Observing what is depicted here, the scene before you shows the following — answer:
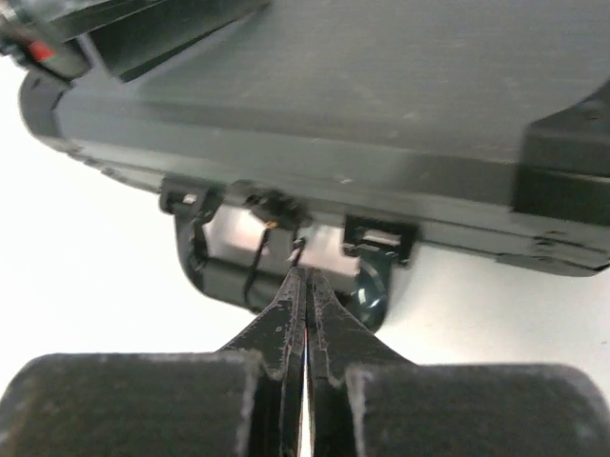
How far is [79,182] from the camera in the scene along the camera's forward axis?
350mm

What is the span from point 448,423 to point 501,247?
0.552ft

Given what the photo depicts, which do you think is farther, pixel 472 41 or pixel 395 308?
pixel 395 308

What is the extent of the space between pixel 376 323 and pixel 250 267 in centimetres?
8.0

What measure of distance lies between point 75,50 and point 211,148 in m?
0.065

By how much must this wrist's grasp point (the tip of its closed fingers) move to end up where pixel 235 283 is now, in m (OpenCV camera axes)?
(-0.041, 0.015, 0.091)

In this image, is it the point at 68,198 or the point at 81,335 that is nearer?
the point at 81,335

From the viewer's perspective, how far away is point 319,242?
0.250 metres

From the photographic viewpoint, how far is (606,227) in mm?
119

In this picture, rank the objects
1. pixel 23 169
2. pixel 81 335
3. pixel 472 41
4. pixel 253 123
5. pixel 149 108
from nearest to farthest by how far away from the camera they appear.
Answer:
pixel 472 41 < pixel 253 123 < pixel 149 108 < pixel 81 335 < pixel 23 169

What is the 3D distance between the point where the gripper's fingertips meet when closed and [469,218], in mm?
64

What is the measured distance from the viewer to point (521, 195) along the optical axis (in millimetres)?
128

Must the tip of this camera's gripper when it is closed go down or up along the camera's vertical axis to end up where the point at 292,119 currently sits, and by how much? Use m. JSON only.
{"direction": "up", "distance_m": 0.061}

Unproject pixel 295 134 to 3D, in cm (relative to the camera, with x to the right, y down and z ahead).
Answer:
(-0.4, -3.7, 16.4)

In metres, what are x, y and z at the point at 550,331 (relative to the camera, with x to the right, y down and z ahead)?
(0.117, 0.049, 0.193)

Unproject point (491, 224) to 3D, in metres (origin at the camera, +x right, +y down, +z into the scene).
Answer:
(0.069, -0.002, 0.151)

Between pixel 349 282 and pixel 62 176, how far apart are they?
0.278 meters

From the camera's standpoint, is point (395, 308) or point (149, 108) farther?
point (395, 308)

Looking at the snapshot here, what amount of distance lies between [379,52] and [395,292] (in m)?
0.125

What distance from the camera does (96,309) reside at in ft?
0.987

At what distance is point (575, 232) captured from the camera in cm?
13.1

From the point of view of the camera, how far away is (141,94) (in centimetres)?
20.0

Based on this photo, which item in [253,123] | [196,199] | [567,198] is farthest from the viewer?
[196,199]

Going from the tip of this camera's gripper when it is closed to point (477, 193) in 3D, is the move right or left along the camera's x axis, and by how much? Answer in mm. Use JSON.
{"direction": "right", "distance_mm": 56}

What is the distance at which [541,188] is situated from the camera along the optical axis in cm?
12.4

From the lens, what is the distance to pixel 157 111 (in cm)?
19.4

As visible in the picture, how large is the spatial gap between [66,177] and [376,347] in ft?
1.191
